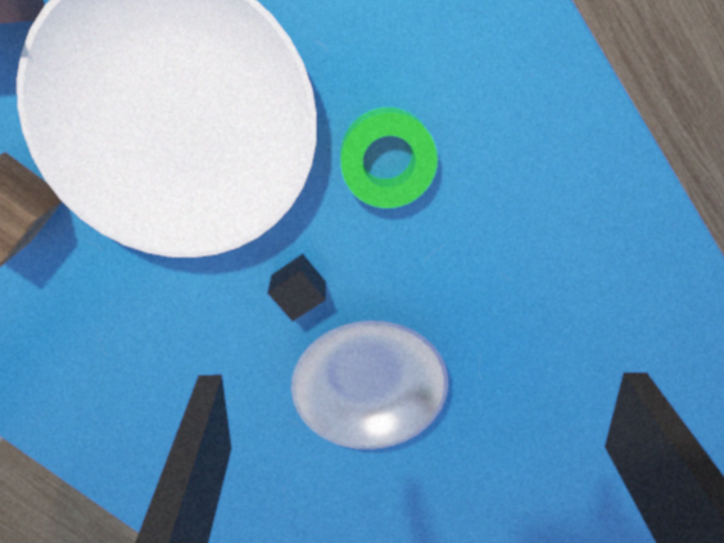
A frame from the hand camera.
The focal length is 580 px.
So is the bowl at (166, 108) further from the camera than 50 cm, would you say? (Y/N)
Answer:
N.
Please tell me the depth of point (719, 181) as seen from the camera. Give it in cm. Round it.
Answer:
106 cm.
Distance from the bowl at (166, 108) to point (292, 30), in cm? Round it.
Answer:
9 cm.
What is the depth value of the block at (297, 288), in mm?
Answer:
369 mm.
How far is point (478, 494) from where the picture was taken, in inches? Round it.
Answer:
19 in.
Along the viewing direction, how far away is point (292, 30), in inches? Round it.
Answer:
13 in.
